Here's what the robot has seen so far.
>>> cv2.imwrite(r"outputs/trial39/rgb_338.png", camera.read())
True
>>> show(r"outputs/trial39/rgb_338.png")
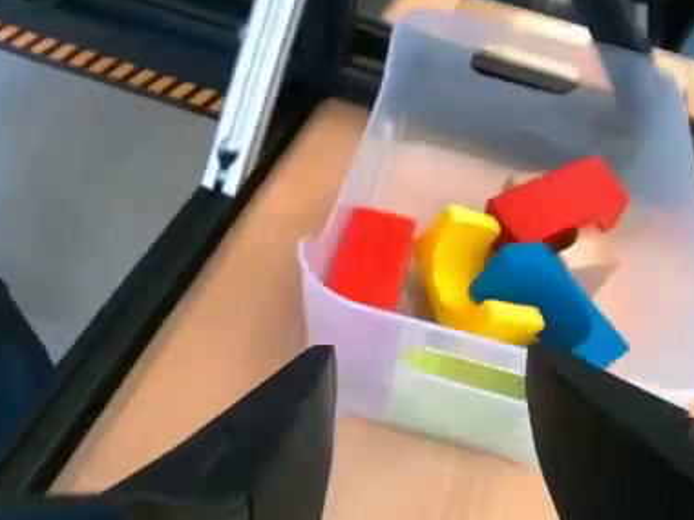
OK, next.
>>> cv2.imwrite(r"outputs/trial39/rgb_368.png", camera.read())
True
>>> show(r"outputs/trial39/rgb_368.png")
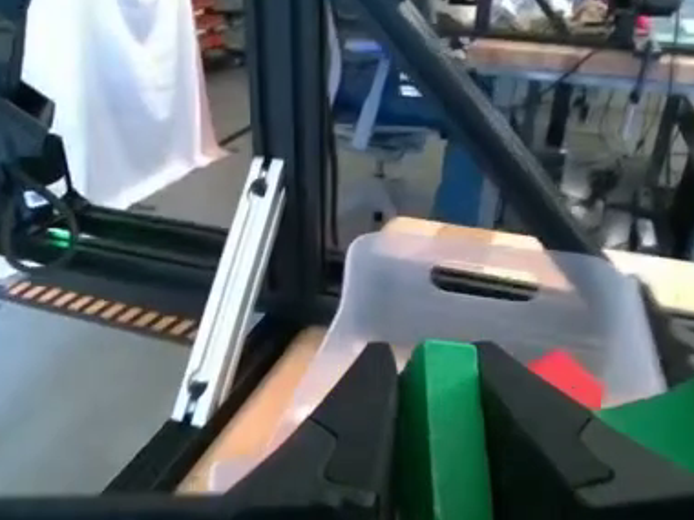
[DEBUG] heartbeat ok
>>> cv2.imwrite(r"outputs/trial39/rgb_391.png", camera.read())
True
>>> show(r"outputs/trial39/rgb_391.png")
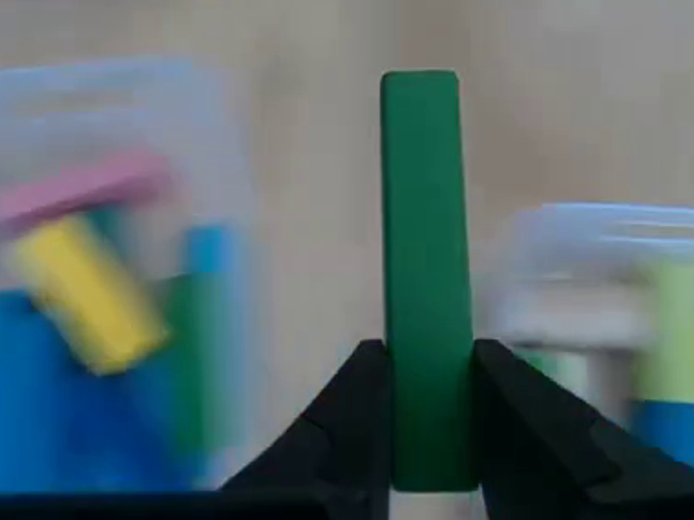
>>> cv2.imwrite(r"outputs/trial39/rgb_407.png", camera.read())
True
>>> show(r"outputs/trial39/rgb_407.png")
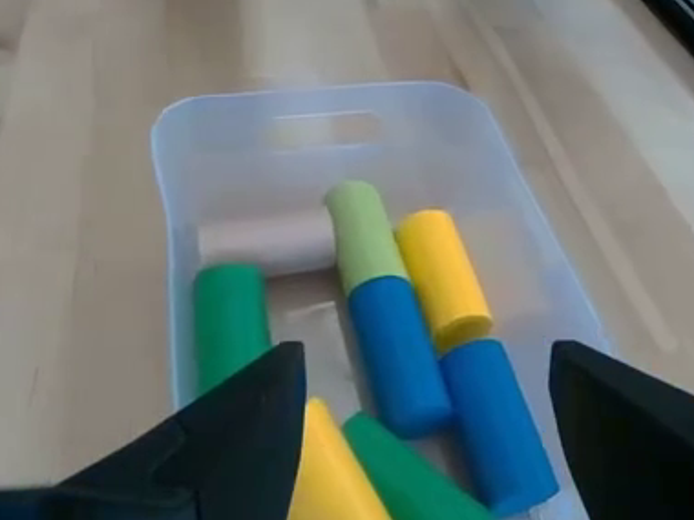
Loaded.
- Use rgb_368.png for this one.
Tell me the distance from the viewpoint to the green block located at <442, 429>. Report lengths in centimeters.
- Roughly 8.5 cm from the viewpoint.
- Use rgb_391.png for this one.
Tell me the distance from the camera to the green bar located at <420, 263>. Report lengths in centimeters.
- Around 10.3 cm.
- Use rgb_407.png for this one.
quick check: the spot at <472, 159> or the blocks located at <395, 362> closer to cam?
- the blocks located at <395, 362>
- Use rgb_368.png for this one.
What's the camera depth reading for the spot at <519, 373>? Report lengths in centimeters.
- 9.0 cm.
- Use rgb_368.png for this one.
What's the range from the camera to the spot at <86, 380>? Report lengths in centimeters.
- Approximately 154.0 cm.
